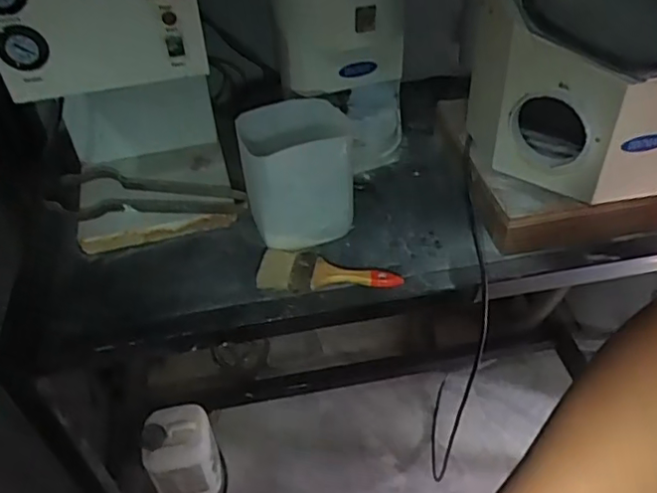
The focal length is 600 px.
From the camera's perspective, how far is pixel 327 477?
1.357 m

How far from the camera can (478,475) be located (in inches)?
52.83

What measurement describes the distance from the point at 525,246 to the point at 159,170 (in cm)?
58.3

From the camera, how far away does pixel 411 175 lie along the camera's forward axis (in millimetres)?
1017

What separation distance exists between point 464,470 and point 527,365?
0.323 m

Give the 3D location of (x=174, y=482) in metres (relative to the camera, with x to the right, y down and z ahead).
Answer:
(-0.327, 0.502, 1.268)

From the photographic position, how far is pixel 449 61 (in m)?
1.249

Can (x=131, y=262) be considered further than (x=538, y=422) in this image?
No

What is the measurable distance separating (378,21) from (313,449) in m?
0.972

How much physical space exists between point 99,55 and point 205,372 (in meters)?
0.967

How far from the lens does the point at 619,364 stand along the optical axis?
35.7cm

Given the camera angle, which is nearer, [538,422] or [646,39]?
[646,39]

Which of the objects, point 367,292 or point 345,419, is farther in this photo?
point 345,419

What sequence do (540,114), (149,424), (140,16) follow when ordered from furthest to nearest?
(149,424)
(540,114)
(140,16)

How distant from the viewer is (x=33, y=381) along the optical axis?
779 millimetres

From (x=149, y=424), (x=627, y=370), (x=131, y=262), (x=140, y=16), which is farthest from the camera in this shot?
(x=149, y=424)

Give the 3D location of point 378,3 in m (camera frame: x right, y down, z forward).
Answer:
(0.069, -0.339, 0.833)

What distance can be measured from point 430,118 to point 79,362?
694 mm

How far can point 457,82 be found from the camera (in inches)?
48.33

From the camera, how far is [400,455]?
4.584 feet

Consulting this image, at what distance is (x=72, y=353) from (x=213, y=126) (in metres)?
0.452

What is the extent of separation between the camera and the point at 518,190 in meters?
0.842

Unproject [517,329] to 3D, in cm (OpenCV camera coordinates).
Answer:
(46.0, 20.2, 145.3)
